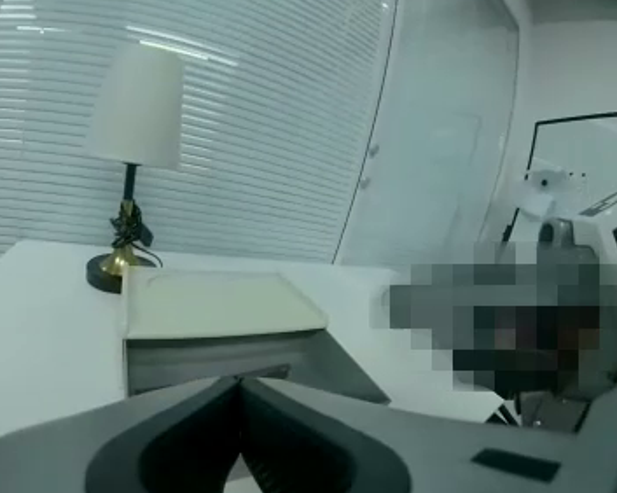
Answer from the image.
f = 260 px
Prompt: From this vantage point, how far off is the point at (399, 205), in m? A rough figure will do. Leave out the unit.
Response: 0.97

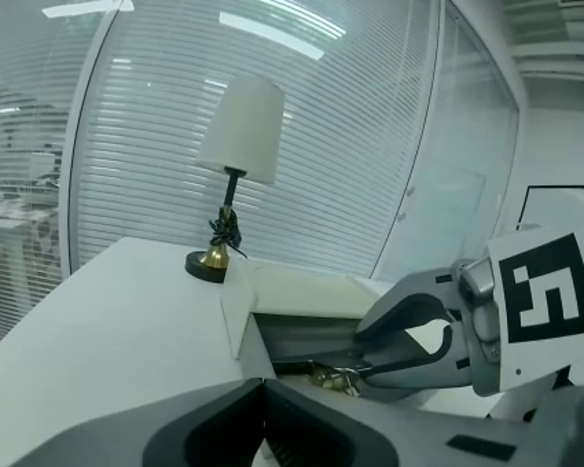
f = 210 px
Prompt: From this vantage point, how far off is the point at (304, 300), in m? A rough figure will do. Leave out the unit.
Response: 0.24

